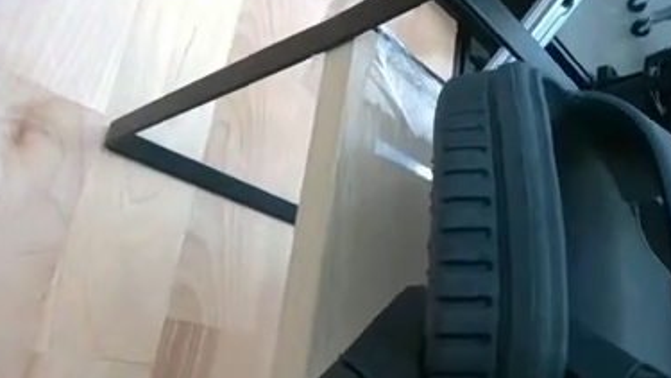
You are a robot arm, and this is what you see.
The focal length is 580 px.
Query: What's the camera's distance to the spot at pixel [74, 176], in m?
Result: 0.256 metres
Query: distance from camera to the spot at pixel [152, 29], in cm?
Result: 29.6 centimetres
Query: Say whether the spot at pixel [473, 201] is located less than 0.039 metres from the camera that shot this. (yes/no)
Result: no
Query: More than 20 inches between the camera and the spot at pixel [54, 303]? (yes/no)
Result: no
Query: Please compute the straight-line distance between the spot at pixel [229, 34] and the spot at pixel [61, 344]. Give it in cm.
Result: 17.5 centimetres
